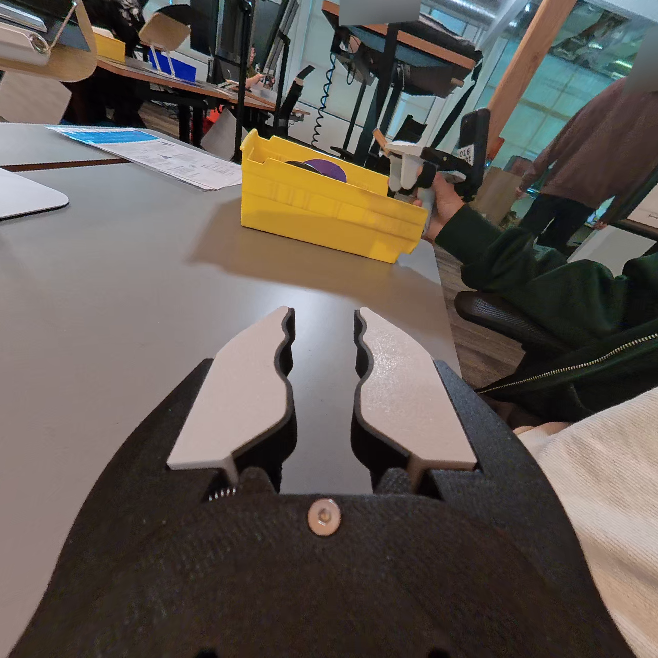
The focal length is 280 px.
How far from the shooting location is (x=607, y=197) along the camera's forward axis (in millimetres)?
1480

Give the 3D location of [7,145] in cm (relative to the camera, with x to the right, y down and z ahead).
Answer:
(-44.6, -25.4, 38.3)

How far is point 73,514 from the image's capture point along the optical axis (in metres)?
0.13

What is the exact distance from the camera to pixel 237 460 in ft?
0.21

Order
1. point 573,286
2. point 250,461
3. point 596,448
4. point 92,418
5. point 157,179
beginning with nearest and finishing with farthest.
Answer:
point 250,461 < point 92,418 < point 596,448 < point 573,286 < point 157,179

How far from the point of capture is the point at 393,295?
1.313 feet

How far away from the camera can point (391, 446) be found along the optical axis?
6.6cm

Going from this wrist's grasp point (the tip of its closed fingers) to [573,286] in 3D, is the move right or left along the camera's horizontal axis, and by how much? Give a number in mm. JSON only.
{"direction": "right", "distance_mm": 333}

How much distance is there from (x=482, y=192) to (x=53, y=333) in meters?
4.62

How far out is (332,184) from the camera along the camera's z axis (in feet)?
1.22

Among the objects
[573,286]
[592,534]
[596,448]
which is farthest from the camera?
[573,286]

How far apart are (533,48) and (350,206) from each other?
2803mm

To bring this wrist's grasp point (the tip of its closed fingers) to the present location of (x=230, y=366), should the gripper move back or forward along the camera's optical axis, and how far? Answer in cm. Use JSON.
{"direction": "back", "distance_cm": 5.4}

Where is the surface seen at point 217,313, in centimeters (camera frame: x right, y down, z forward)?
(-10.4, -1.5, 25.8)

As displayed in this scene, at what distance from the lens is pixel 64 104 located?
1.78m

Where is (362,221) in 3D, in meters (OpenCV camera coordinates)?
(0.050, -0.162, 0.414)

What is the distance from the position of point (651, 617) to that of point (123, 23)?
3.39 m

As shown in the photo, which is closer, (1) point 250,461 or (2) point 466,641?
(2) point 466,641

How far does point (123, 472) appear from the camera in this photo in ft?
0.20

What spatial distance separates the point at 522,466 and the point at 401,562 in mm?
37

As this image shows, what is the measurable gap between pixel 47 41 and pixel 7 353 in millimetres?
269

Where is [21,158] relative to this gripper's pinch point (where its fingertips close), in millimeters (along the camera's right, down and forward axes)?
(-406, -216, 221)

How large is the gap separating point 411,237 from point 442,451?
43.1 centimetres

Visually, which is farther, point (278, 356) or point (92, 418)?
point (92, 418)

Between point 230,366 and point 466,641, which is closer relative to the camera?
point 466,641

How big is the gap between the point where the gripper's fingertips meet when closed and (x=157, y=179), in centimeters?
48.4

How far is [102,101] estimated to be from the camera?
2.00 m
